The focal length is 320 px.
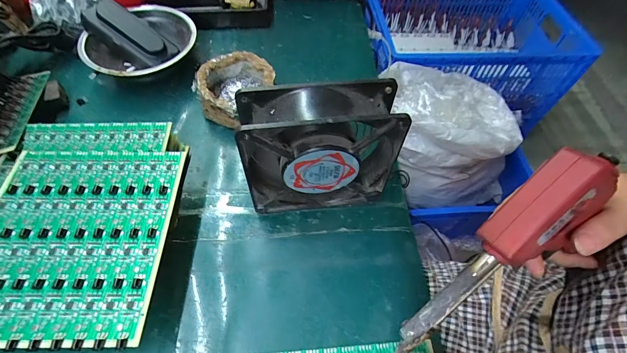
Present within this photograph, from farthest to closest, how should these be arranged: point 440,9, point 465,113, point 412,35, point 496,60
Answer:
point 440,9 > point 412,35 > point 496,60 > point 465,113

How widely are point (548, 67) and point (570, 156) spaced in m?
1.131

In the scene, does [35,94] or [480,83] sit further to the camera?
[480,83]

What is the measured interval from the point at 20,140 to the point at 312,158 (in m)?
0.267

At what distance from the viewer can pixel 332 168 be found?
0.840 feet

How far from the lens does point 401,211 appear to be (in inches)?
12.18

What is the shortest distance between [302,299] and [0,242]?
9.05 inches

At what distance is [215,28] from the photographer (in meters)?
0.435

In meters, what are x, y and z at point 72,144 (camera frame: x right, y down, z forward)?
(-0.219, -0.029, 0.292)

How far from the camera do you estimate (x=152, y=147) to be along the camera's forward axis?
0.291m

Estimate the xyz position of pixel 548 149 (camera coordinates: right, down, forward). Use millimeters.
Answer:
(1027, -119, 1406)

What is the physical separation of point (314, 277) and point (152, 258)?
127 mm

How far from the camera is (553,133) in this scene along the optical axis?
4.582 feet

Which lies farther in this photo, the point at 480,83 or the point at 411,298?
the point at 480,83

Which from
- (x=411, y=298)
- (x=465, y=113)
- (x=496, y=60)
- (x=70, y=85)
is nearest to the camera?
(x=411, y=298)

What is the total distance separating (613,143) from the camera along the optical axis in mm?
1397

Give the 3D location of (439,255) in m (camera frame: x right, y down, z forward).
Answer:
(0.353, 0.220, 0.897)

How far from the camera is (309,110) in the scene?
219 mm

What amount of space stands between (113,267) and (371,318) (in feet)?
0.650

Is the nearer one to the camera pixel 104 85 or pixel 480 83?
pixel 104 85

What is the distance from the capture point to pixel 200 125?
14.06 inches

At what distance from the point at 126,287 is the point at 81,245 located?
0.051 metres

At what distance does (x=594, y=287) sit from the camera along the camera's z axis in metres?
0.231
